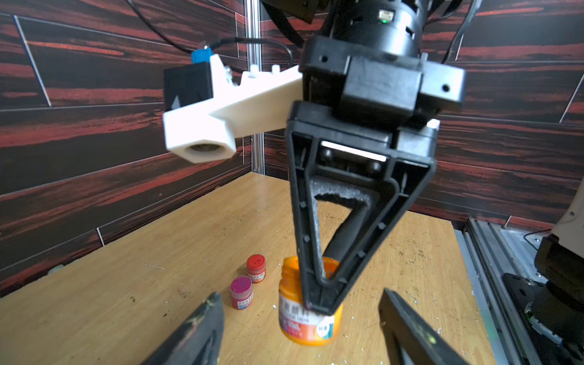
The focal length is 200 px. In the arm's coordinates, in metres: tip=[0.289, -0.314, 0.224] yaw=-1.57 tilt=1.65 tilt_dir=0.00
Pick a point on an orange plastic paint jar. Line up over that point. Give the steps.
Orange plastic paint jar: pixel (311, 325)
Where the gripper would land: (299, 303)
Offset right in the picture: about 0.006 m
Offset up in the picture: about -0.003 m
Picture right, in the arm's axes = (cos(yaw), sin(yaw)) = (cos(-1.57), sin(-1.57)) = (0.001, -1.000)
Picture up, in the arm's axes = (-sin(yaw), cos(yaw)) = (1.000, 0.001)
Move = offset right * picture right + offset up * picture up = 0.006 * (0.001, -1.000) + (-0.003) * (1.000, 0.001) = (-0.003, -0.006) m
Goal = tip + move = (0.289, -0.314) + (-0.003, -0.006) = (0.286, -0.320) m
Length of the move = sqrt((-0.003)^2 + (-0.006)^2) = 0.007 m
Lined up already (within 0.02 m)? 0.007 < 0.02, so yes
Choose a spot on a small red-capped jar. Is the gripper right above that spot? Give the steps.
Small red-capped jar: pixel (256, 268)
Where the gripper would land: (299, 303)
Offset right in the picture: about -0.070 m
Offset up in the picture: about 0.203 m
Picture right, in the arm's axes = (cos(yaw), sin(yaw)) = (cos(-1.57), sin(-1.57)) = (0.001, -1.000)
Picture up, in the arm's axes = (-sin(yaw), cos(yaw)) = (1.000, 0.001)
Move = offset right * picture right + offset up * picture up = -0.070 * (0.001, -1.000) + 0.203 * (1.000, 0.001) = (0.203, 0.070) m
Goal = tip + move = (0.289, -0.314) + (0.203, 0.070) = (0.492, -0.244) m
Length of the move = sqrt(0.203^2 + 0.070^2) = 0.215 m
Lined up (within 0.02 m)? 0.215 >= 0.02, so no
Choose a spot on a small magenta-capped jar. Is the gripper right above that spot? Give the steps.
Small magenta-capped jar: pixel (241, 292)
Where the gripper would land: (299, 303)
Offset right in the picture: about -0.084 m
Offset up in the picture: about 0.156 m
Picture right, in the arm's axes = (cos(yaw), sin(yaw)) = (cos(-1.57), sin(-1.57)) = (0.001, -1.000)
Picture up, in the arm's axes = (-sin(yaw), cos(yaw)) = (1.000, 0.001)
Move = offset right * picture right + offset up * picture up = -0.084 * (0.001, -1.000) + 0.156 * (1.000, 0.001) = (0.156, 0.084) m
Goal = tip + move = (0.289, -0.314) + (0.156, 0.084) = (0.445, -0.230) m
Length of the move = sqrt(0.156^2 + 0.084^2) = 0.177 m
Lined up (within 0.02 m)? 0.177 >= 0.02, so no
